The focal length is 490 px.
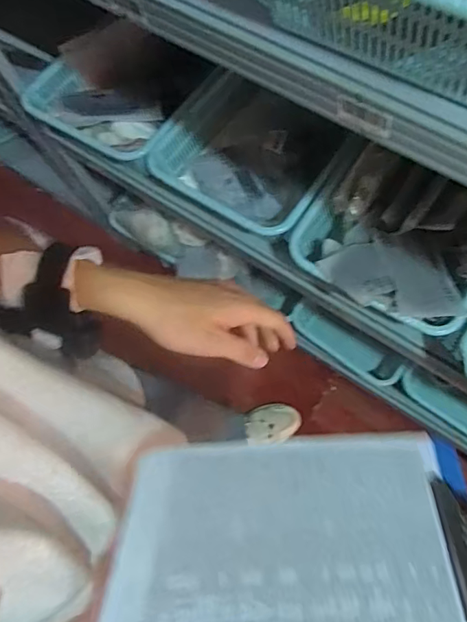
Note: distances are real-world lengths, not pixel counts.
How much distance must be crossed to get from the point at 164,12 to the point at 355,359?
0.956 metres

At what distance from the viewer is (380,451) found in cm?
49.0

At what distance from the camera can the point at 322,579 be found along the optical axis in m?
0.423

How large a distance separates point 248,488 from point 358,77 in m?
0.395

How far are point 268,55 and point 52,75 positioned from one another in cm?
74.0

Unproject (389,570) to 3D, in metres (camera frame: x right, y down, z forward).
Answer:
(0.134, 0.211, 0.415)

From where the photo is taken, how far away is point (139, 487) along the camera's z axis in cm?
51.2

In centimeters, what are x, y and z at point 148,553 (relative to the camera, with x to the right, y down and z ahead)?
(-6.5, 20.4, 46.7)

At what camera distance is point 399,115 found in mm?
383

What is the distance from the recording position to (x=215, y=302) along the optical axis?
1.445 ft

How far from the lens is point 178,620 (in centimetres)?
42.5

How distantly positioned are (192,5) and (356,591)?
0.543m

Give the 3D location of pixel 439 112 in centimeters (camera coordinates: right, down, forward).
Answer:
(17.4, -16.7, 36.8)

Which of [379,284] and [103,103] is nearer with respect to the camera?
[379,284]

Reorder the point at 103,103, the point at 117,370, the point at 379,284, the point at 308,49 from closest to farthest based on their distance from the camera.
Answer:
the point at 308,49 < the point at 117,370 < the point at 379,284 < the point at 103,103

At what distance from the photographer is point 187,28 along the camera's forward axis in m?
0.472

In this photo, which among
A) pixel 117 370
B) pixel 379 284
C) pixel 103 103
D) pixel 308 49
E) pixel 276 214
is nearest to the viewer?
pixel 308 49

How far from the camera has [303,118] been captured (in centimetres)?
94.1

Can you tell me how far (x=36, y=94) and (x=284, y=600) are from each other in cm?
99.0

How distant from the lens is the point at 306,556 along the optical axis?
439 millimetres

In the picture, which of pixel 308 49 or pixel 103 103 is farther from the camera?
pixel 103 103

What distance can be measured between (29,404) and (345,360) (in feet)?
3.078
